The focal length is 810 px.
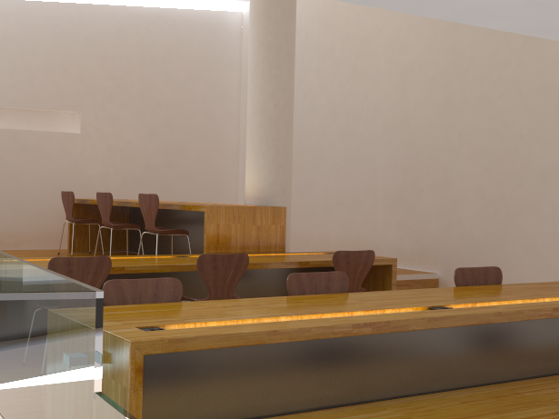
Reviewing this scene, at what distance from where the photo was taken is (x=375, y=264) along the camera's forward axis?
629 cm

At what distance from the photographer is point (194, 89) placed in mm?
10344

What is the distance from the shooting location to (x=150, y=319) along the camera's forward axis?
2999mm

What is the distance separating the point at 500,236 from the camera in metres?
7.17

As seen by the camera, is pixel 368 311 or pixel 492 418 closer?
pixel 492 418

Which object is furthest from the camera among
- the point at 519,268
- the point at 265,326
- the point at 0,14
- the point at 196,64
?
the point at 196,64

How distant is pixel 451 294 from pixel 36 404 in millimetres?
2100

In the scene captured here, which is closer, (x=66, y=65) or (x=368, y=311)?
(x=368, y=311)

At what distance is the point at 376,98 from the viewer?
8.51 m

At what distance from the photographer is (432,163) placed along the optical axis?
7.85m

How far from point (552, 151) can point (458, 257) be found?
4.46 ft

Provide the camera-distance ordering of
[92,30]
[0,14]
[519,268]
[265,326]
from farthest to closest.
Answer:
[92,30]
[0,14]
[519,268]
[265,326]

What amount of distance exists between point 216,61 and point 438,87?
3670 mm

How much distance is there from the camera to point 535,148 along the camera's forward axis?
688 cm

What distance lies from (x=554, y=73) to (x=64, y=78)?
17.9ft

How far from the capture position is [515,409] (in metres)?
3.12

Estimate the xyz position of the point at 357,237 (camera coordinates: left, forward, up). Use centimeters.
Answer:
(-84, 874, -30)

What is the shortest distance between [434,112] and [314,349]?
5.24 metres

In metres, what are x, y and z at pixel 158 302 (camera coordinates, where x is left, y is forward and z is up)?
(0.54, 3.59, -0.42)

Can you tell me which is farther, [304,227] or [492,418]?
[304,227]

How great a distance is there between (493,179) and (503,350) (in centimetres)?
388

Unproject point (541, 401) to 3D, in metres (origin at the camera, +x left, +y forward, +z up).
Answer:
(-1.03, 3.26, -0.76)

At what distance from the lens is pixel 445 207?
770 cm
